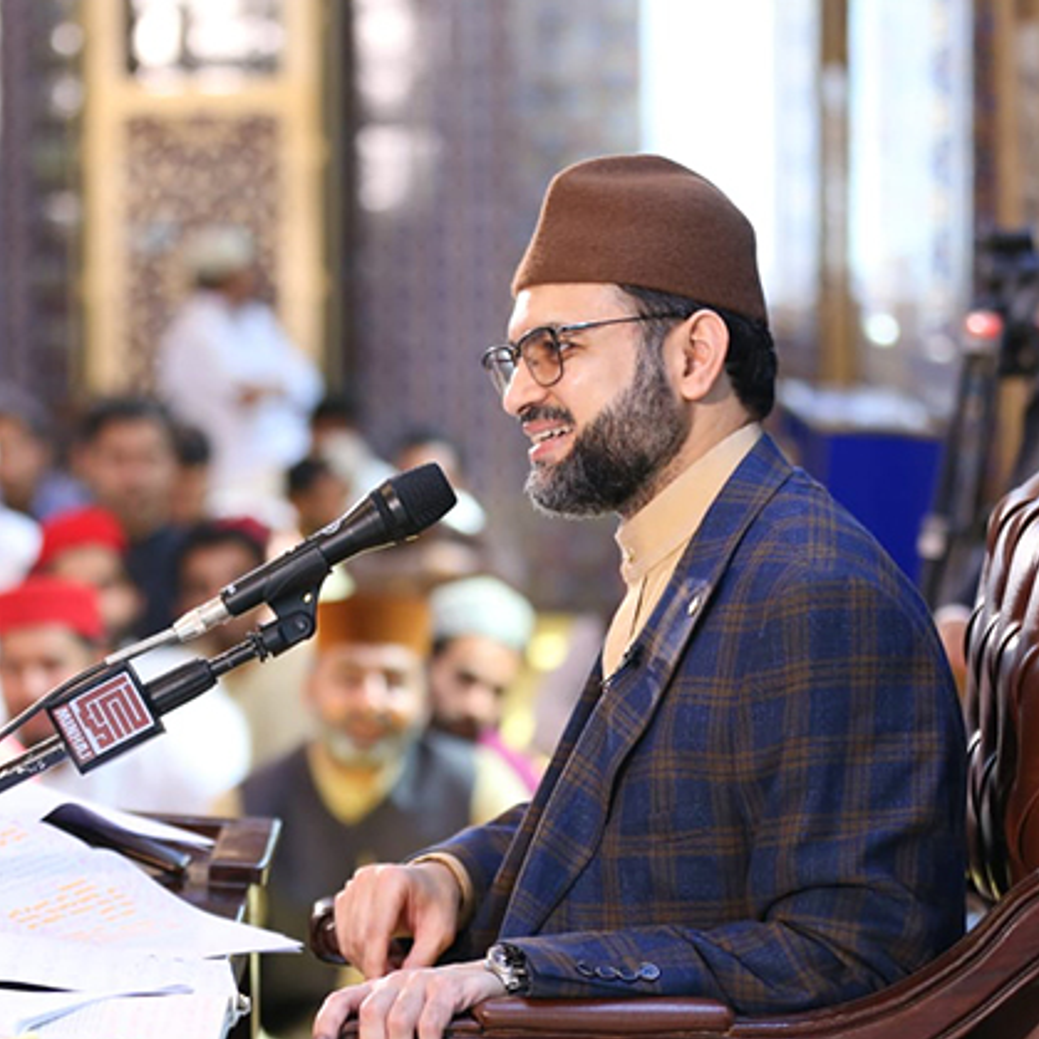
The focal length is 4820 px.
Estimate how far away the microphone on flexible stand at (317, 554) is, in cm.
353.1
